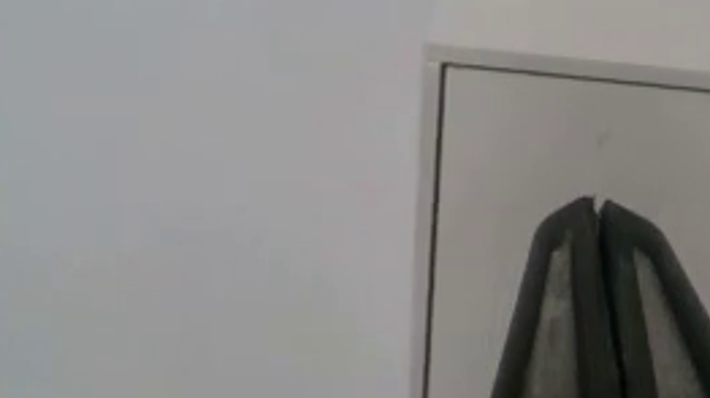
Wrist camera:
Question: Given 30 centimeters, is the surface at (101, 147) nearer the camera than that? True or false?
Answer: False

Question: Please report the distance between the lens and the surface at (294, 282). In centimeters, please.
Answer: The depth is 58.4 centimeters.

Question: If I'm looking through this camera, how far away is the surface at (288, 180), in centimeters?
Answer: Depth: 53.7 centimeters.

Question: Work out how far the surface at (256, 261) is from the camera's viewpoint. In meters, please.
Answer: Its depth is about 0.579 meters.

